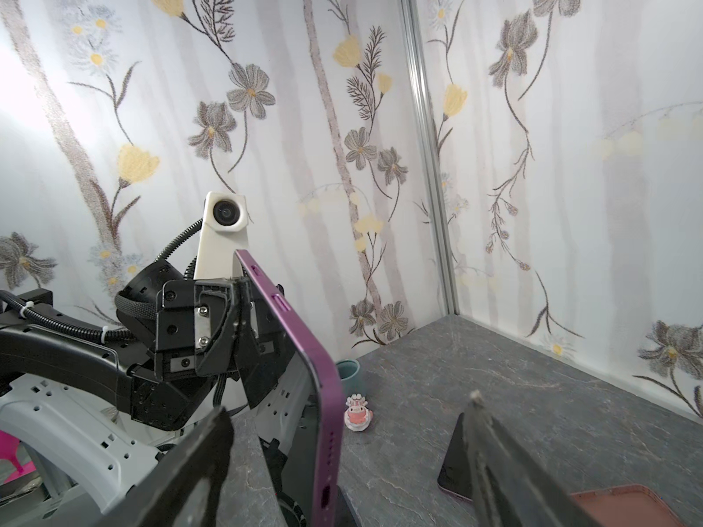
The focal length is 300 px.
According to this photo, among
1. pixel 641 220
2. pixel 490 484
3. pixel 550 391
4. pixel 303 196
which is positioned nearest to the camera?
pixel 490 484

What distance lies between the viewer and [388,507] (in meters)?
0.453

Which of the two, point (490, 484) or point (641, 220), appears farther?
point (641, 220)

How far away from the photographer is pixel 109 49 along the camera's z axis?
0.549m

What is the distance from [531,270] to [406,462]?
482 mm

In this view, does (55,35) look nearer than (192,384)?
No

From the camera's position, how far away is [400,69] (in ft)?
2.595

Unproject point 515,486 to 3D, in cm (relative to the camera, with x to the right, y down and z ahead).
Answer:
(3.6, 4.6, 6.8)

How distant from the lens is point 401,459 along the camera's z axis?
521 millimetres

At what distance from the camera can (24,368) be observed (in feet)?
1.005

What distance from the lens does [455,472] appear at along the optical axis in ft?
1.550

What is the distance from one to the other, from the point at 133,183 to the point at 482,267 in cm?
86.2

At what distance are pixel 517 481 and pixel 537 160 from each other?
69.7cm

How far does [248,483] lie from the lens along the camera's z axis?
54.1 cm

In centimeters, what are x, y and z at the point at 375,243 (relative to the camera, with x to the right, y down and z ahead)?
(6.8, -5.5, 85.6)

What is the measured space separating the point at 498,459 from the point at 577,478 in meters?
0.514

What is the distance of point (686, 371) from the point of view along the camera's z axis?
0.502 metres

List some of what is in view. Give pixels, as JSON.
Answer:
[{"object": "phone", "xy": [323, 411]}]
